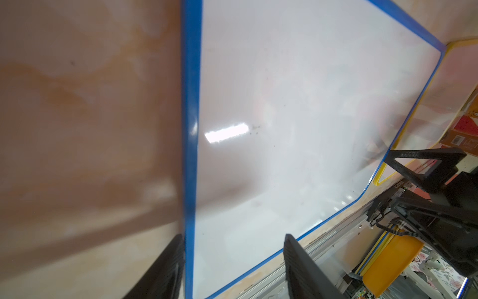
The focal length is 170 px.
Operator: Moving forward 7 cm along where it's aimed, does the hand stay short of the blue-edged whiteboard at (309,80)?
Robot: no
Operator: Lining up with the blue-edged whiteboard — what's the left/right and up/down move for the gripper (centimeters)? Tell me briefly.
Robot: 4.2 cm right and 7.6 cm up in the gripper frame.
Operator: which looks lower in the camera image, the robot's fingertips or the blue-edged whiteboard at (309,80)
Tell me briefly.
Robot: The robot's fingertips are lower in the camera image.
